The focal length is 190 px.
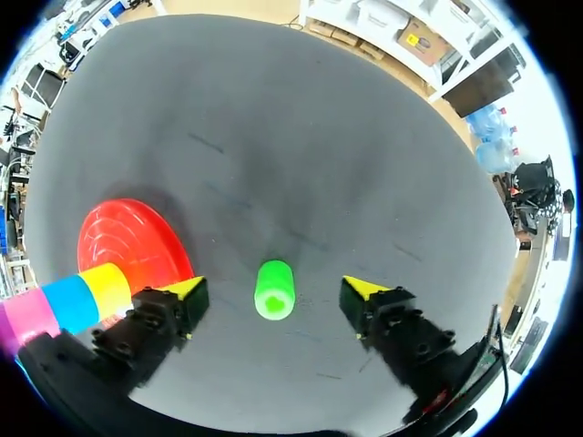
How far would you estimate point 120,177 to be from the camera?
0.499 feet

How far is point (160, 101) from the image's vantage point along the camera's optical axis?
153 millimetres

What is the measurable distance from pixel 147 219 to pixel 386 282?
22.4 centimetres

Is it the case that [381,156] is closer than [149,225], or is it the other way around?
[149,225]

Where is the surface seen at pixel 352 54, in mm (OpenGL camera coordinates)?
(84, 187, -157)

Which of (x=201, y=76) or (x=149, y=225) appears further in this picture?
(x=201, y=76)

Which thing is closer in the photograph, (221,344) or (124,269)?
(124,269)

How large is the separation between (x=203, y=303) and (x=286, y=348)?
10.9cm

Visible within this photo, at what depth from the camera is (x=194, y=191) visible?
15.4 cm

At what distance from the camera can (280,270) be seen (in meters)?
0.134

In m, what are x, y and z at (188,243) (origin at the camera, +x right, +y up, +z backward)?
(-0.080, -0.027, -0.153)

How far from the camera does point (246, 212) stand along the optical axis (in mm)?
154

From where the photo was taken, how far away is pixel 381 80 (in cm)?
15.7

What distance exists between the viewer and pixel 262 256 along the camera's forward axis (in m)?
0.154

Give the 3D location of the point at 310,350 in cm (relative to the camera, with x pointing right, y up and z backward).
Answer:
(3.0, -13.8, -15.4)

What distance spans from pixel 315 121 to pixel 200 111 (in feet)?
0.354

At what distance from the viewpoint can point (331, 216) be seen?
0.155m

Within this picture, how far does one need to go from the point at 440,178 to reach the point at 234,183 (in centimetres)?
21.6

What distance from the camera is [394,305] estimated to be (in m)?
0.063

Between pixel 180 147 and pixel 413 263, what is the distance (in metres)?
0.252

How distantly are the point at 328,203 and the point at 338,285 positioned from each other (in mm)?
72
